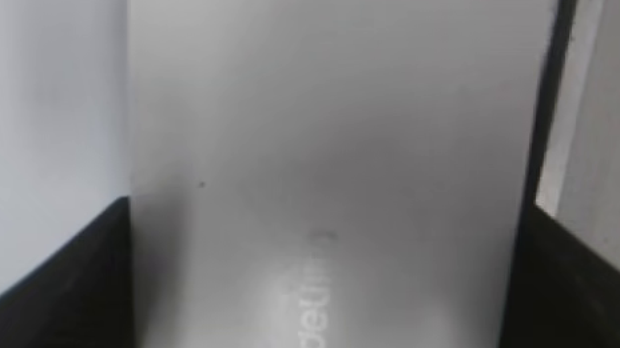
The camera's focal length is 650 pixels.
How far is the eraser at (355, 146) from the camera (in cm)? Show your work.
Real size ≈ 6.0 cm
Edges: (132, 146), (528, 146)
Size in the image = 528 - 132 = 396 px
Distance = focal length × real size / size in the image = 650 × 6.0 / 396 = 9.8 cm
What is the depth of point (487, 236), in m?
0.103
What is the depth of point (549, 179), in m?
0.137
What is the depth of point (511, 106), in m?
0.098
